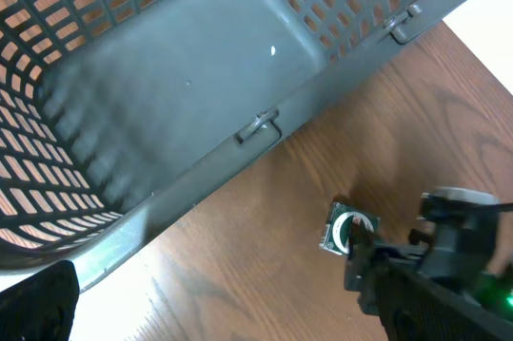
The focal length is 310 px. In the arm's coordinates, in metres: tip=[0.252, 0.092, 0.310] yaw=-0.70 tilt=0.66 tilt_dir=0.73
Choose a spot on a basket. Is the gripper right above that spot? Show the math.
Basket: pixel (102, 104)
Where the gripper would land: (197, 243)
Error right in the image ~ -0.137 m
Error up in the image ~ 0.189 m
Image right, in the arm's axes = (cos(yaw), sin(yaw)) = (cos(-0.70), sin(-0.70)) = (0.765, -0.644)
Image up, in the arm's axes = (-sin(yaw), cos(yaw)) = (0.644, 0.765)
Move = error right * image right + error up * image up = -0.137 * (0.765, -0.644) + 0.189 * (0.644, 0.765) = (0.017, 0.233) m
Target = tip + move = (0.252, 0.092) + (0.017, 0.233) = (0.269, 0.325) m
Distance to move = sqrt(0.017**2 + 0.233**2) = 0.234 m
Lined up (within 0.02 m)? 0.234 >= 0.02, so no
